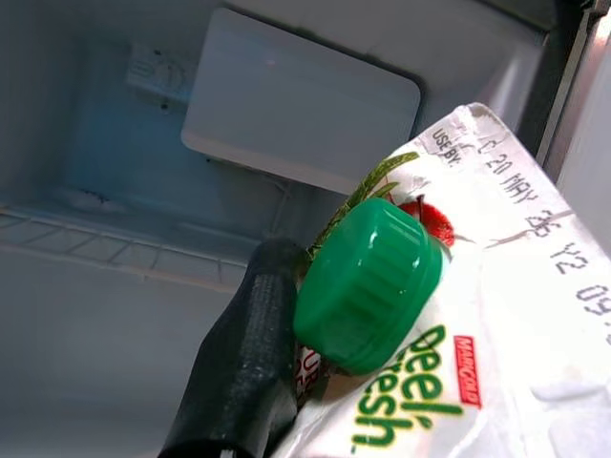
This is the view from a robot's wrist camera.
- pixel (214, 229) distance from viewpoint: 20 in
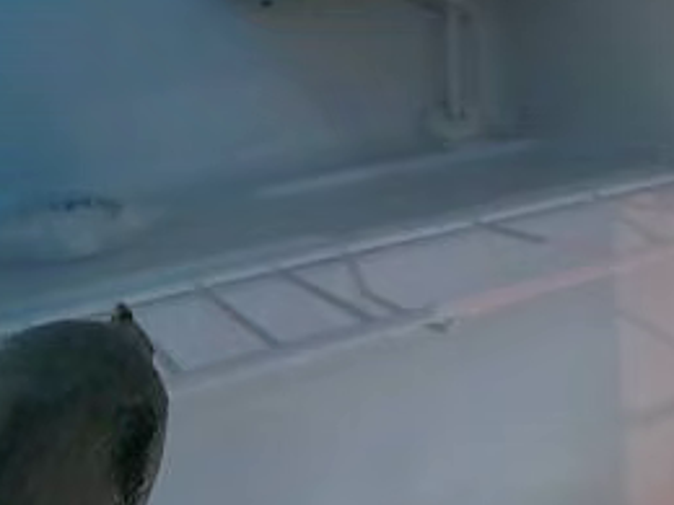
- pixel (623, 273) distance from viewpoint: 18 in
